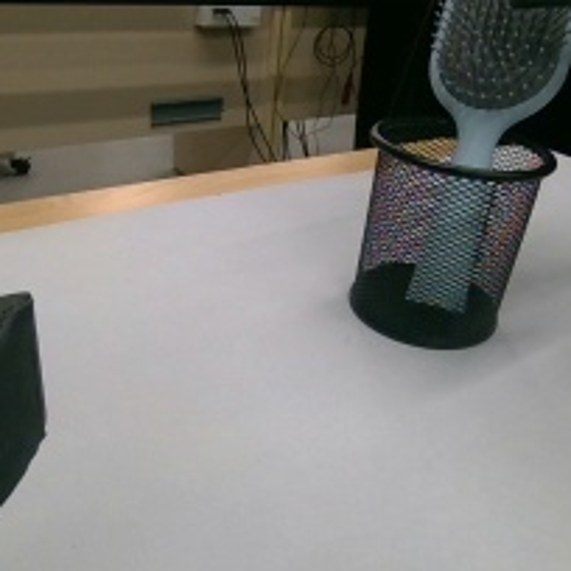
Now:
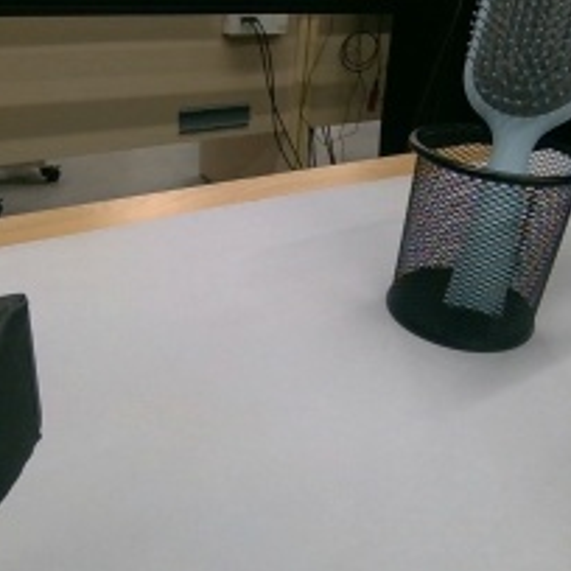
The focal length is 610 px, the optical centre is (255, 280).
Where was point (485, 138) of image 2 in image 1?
[450, 132]
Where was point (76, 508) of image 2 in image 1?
[18, 516]
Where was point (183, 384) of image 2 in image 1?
[137, 384]
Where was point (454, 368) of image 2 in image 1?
[416, 365]
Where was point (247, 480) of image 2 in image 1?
[199, 484]
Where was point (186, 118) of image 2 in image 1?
[158, 111]
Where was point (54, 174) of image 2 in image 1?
[24, 166]
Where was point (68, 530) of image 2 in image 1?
[8, 540]
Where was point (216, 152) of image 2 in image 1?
[190, 145]
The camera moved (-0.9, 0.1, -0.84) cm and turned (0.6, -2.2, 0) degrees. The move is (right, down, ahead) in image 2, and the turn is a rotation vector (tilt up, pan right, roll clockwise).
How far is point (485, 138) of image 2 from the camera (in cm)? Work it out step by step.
Same point in image 1: (450, 132)
Lens distortion: small
Without the rotation = (450, 132) rotated by (-0.6, 2.2, 0) degrees = (476, 137)
Disparity in x = 476 − 485 = -9 px, too small to triangulate
Estimated depth ≈ 34.3 cm
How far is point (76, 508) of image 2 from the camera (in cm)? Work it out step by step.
Same point in image 1: (18, 516)
Lens distortion: small
Without the rotation = (18, 516) rotated by (-0.6, 2.2, 0) degrees = (44, 520)
Disparity in x = 44 − 76 = -32 px
Pixels from centre = 44 − 255 = -211 px
Depth = (focal length × move right − pixels from centre × move ahead) ÷ disparity = (610 × (-0.9) − (-211) × (-0.84)) ÷ (-32) = (-549 − 177.24) ÷ (-32) = -726.24 ÷ (-32) = 22.7 cm
